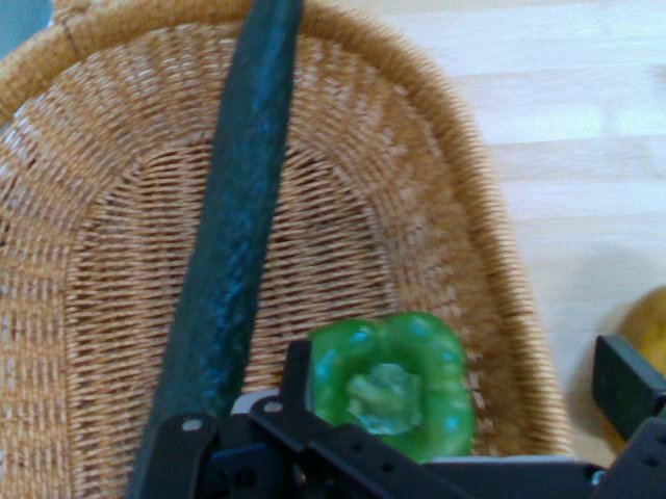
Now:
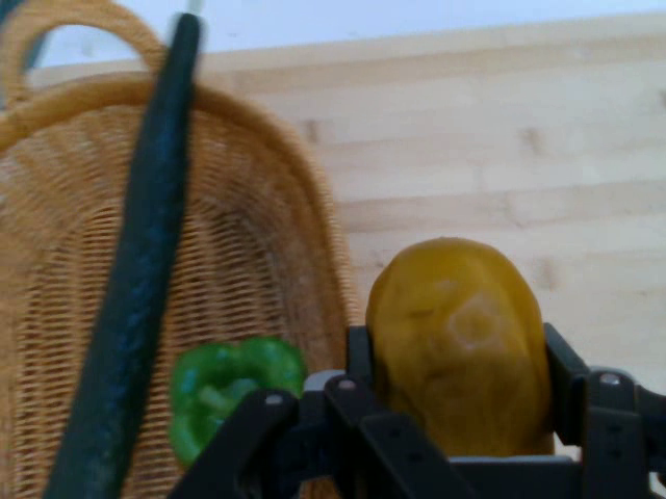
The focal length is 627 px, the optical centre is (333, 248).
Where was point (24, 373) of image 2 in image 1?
[78, 353]
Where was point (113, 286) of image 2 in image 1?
[206, 247]
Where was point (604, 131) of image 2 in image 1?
out of view
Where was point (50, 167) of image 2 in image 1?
[101, 101]
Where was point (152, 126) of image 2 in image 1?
[248, 47]
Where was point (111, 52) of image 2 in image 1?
out of view
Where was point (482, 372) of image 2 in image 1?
out of view
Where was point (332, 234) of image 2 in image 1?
[483, 184]
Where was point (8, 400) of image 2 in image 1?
[61, 386]
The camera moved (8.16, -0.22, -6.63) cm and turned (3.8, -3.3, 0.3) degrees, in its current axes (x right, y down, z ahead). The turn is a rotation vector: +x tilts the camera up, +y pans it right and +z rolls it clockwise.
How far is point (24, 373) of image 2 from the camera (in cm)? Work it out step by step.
Same point in image 1: (78, 353)
Lens distortion: small
Corrected for the turn = (78, 353) rotated by (-3.8, 3.3, -0.3) degrees = (117, 395)
Shift in x = 117 - 24 = 93 px
Pixels from centre = 117 - 333 = -216 px
Depth = (focal length · move right - pixels from centre · move ahead) / shift = (627 · 8.16 - (-216) · (-6.63)) / 93 = (5116.32 - 1432.08) / 93 = 3684.24 / 93 = 39.6 cm
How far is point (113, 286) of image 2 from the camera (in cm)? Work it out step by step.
Same point in image 1: (206, 247)
Lens distortion: small
Corrected for the turn = (206, 247) rotated by (-3.8, 3.3, -0.3) degrees = (243, 289)
Shift in x = 243 - 113 = 130 px
Pixels from centre = 243 - 333 = -90 px
Depth = (focal length · move right - pixels from centre · move ahead) / shift = (627 · 8.16 - (-90) · (-6.63)) / 130 = (5116.32 - 596.7) / 130 = 4519.62 / 130 = 34.8 cm
